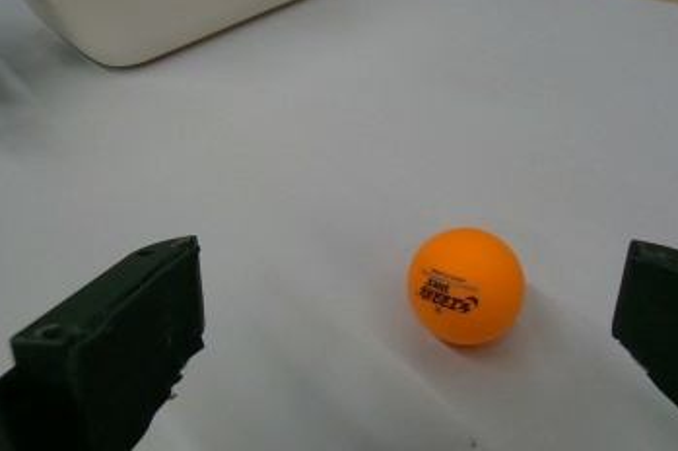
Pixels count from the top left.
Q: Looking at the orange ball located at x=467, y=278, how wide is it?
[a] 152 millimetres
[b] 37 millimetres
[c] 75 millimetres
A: [b]
